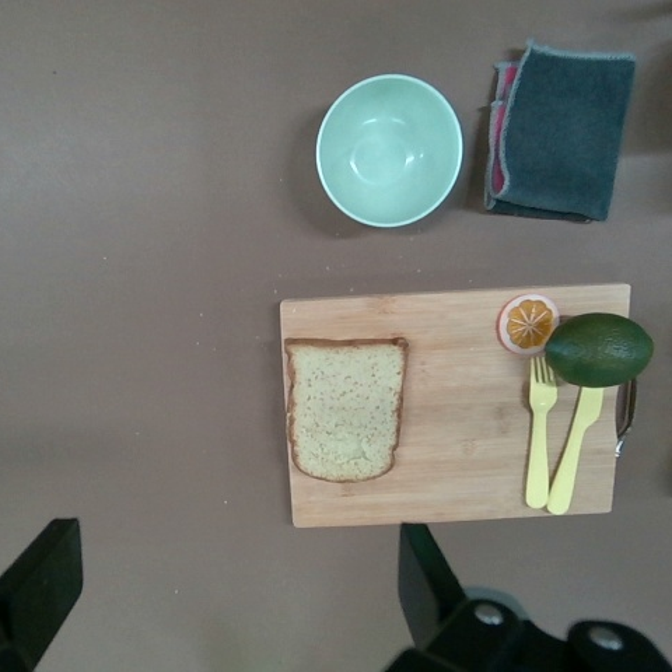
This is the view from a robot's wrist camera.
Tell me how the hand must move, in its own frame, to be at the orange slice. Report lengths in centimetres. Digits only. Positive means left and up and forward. -25.0, +4.1, +34.9
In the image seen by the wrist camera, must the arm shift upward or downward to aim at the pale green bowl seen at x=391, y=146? up
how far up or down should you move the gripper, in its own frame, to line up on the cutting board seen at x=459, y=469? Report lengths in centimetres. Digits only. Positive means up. -11.7
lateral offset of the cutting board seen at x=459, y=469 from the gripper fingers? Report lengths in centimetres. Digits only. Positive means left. -19.6
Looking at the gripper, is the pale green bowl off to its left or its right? right
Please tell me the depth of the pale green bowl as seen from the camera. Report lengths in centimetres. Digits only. 47.8
